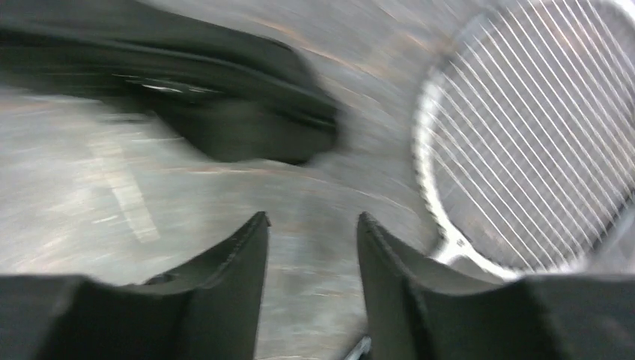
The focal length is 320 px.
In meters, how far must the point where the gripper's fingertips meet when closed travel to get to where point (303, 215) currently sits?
0.06

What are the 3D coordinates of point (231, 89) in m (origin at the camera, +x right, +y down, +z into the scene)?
(-0.050, -0.054, 0.190)

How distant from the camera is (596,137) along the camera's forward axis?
264mm

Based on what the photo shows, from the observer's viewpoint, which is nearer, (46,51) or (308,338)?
(46,51)

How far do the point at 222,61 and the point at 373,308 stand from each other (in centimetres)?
15.3

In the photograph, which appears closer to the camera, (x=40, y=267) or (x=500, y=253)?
(x=40, y=267)

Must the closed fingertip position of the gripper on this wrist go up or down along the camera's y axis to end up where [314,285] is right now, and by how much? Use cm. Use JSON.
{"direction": "down", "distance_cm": 5.3}

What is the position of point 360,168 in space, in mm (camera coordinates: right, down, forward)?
(31, -9, 222)

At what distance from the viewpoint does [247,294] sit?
0.10m

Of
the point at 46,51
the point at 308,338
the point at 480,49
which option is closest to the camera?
the point at 46,51

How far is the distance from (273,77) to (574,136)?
0.24 m

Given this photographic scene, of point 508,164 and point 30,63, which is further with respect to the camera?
point 508,164

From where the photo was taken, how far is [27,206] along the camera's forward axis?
7.22 inches

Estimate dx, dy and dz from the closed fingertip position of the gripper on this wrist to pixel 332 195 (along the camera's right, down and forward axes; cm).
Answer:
(1.3, -0.7, 6.8)

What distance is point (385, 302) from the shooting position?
8.9cm

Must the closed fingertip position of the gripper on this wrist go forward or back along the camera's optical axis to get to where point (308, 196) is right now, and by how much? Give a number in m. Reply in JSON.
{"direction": "forward", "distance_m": 0.064}

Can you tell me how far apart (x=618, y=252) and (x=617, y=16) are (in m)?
0.20

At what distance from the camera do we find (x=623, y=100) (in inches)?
10.63

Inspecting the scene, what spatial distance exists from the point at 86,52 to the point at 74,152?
0.190 feet

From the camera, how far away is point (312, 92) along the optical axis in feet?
0.69

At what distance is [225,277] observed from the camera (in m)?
0.08

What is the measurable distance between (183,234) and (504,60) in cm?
26.3

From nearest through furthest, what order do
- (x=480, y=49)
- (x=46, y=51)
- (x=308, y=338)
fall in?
(x=46, y=51) → (x=308, y=338) → (x=480, y=49)

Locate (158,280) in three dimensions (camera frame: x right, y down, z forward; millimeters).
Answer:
(-37, 23, 75)

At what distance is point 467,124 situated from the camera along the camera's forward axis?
0.783 feet

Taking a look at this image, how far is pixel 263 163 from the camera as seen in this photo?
0.21 metres

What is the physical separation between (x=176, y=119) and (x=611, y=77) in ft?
1.12
